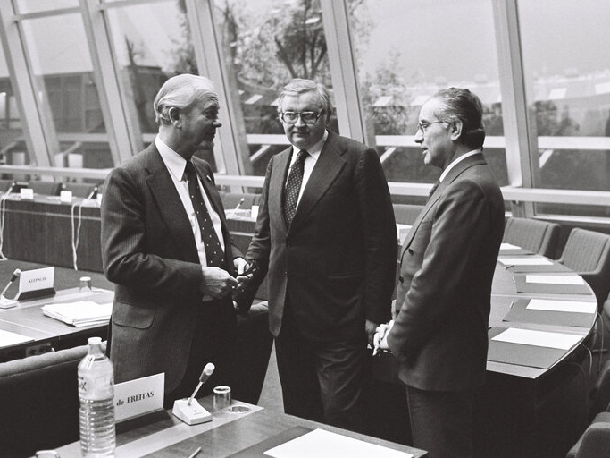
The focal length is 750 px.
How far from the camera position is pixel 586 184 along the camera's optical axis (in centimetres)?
693

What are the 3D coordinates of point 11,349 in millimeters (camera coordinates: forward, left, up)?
(3157, 1234, -505)

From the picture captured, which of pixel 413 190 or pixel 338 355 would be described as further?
pixel 413 190

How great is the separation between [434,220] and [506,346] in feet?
2.91

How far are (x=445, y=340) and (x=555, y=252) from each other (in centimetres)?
376

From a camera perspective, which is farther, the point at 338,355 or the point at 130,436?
the point at 338,355

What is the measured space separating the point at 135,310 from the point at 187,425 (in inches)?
23.6

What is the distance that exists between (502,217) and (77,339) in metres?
2.10

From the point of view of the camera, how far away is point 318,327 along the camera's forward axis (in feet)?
9.35

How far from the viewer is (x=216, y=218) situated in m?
2.79

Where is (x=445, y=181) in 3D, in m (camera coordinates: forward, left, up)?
(2.42, -0.45, 0.15)

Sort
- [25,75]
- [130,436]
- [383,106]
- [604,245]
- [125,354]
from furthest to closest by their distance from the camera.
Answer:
[25,75] → [383,106] → [604,245] → [125,354] → [130,436]

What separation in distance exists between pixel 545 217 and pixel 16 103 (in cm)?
840

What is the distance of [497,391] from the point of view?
2700 millimetres

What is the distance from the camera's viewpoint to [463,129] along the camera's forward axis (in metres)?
2.41

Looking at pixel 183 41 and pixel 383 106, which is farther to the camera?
pixel 183 41

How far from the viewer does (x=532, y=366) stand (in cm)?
271

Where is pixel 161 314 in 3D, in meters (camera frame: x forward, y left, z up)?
(2.53, 0.48, -0.29)

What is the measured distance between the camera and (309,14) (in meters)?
8.27

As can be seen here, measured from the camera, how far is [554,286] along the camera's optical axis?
4.27 metres

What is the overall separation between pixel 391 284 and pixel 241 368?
688 millimetres

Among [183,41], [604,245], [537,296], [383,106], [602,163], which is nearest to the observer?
[537,296]

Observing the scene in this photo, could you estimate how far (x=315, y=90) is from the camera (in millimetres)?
2808
